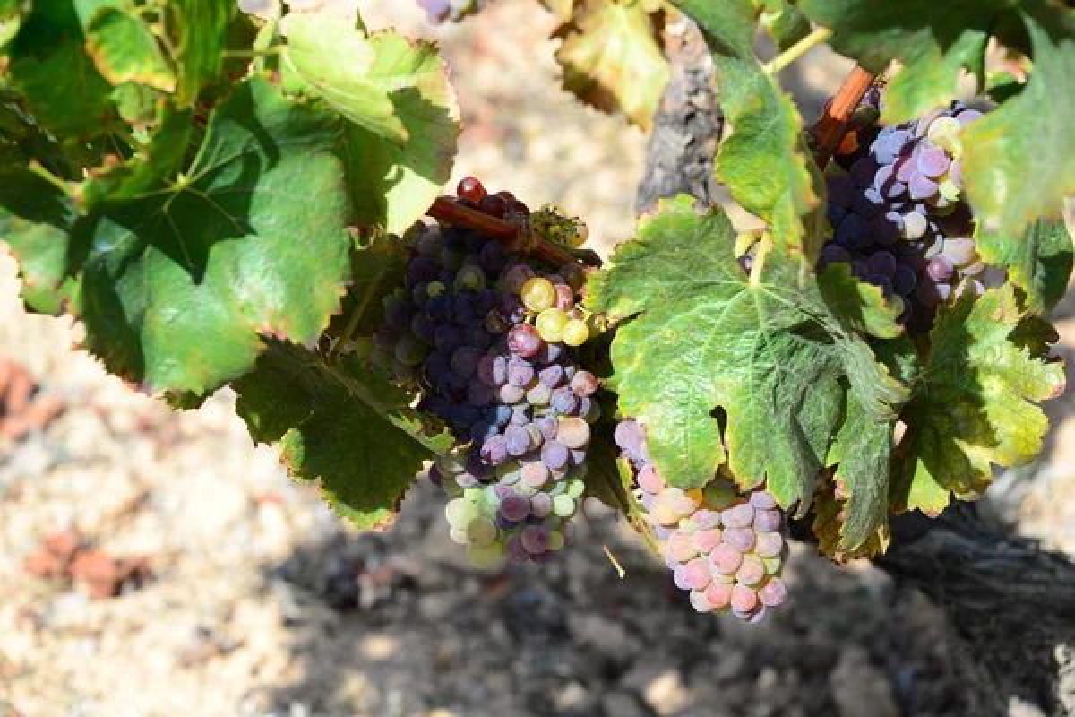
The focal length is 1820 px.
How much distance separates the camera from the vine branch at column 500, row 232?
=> ~78.5 centimeters
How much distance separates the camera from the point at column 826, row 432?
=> ~75.0 centimeters
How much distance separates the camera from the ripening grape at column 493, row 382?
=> ~76.7 centimeters
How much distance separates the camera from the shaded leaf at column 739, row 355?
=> ~73.6 centimeters
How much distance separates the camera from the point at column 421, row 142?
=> ~70.5 centimeters
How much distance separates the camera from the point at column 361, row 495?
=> ~79.4 centimeters
